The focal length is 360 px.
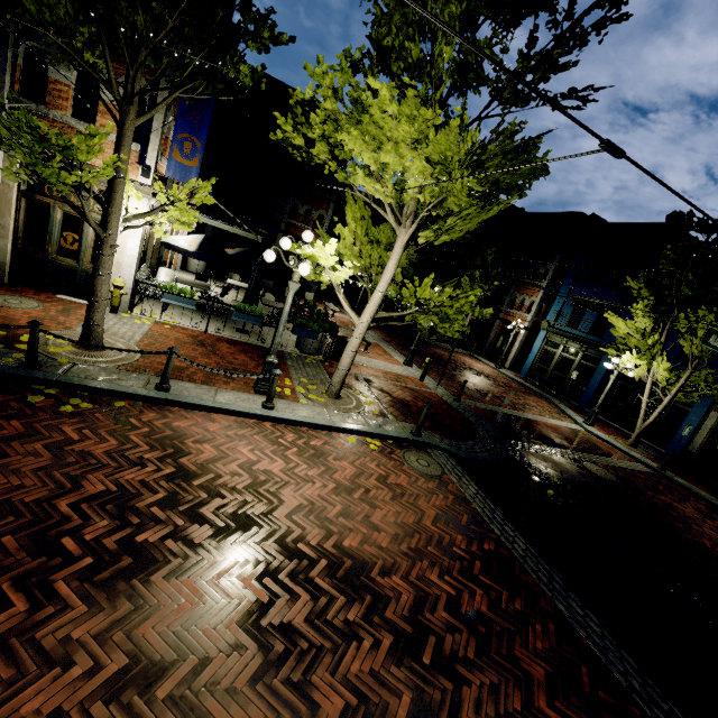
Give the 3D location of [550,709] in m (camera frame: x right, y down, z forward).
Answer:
(1.96, 3.60, 3.69)

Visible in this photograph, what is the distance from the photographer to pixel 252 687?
3.01m

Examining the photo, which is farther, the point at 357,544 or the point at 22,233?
the point at 22,233

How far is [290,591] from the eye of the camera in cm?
394

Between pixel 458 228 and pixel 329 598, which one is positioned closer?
pixel 329 598

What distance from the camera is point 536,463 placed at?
1034cm

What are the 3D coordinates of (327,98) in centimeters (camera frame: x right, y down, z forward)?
(-53, -435, 598)

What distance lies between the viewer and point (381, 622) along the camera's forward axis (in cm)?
397

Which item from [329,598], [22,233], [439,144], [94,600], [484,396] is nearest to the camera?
[94,600]

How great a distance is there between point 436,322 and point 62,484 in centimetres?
741

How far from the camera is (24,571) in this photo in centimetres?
324

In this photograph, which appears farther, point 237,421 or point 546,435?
point 546,435

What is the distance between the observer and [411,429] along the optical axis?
362 inches

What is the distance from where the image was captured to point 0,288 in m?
8.79

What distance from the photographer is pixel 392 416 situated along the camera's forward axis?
955cm

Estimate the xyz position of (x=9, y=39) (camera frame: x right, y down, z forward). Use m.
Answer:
(-7.47, -6.82, 7.67)

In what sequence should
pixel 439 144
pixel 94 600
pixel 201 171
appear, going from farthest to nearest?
pixel 201 171 > pixel 439 144 > pixel 94 600

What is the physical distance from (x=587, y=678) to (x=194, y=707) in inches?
169

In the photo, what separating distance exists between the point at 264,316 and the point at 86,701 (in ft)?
30.6

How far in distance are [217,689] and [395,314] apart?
7028 millimetres

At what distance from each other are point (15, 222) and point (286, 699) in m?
11.7

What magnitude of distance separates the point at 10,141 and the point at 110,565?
6488 millimetres

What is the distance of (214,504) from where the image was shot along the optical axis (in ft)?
15.6
